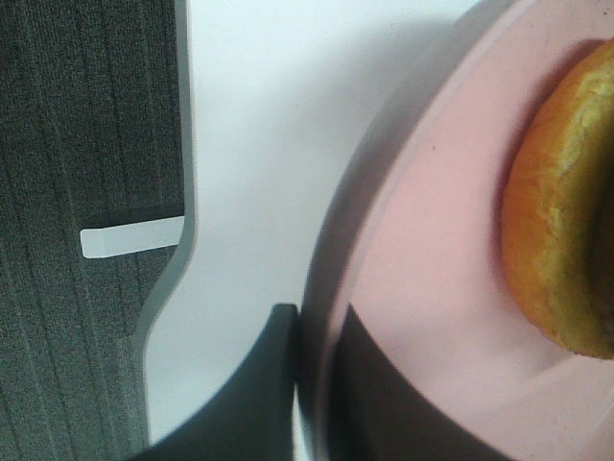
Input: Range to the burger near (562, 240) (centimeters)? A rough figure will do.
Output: 13 cm
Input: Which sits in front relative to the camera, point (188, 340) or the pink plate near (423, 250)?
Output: The pink plate near (423, 250)
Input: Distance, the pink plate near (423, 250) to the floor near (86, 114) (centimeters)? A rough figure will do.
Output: 87 cm
